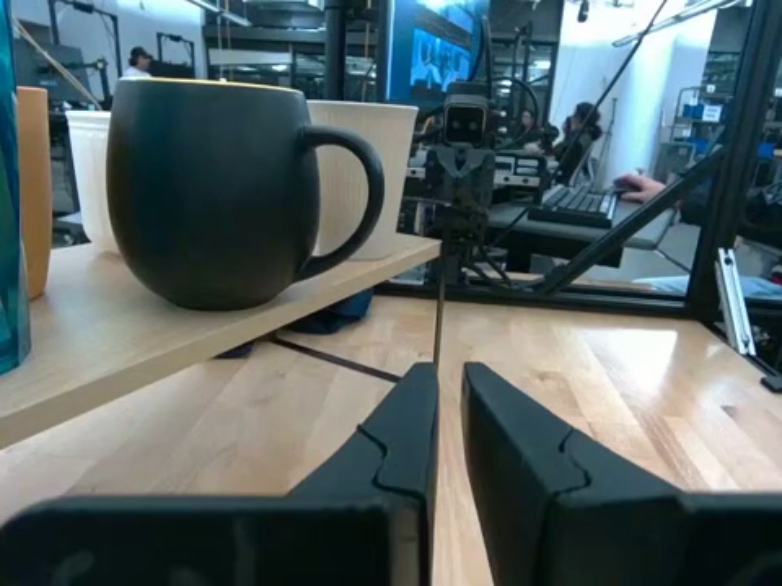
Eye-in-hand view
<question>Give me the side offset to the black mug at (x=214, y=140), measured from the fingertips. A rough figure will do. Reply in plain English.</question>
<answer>For the black mug: 90 mm to the left.</answer>
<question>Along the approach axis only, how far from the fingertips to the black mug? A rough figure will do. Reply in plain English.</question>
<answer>I'd say 137 mm.</answer>
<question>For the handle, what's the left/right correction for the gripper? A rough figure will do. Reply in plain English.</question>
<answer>50 mm to the left, roughly.</answer>
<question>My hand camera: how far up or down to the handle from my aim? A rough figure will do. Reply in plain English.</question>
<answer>Around 43 mm up, I think.</answer>
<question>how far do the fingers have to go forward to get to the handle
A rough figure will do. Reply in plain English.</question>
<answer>About 169 mm.</answer>
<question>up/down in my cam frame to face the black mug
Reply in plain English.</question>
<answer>Up in the wrist-cam view.</answer>
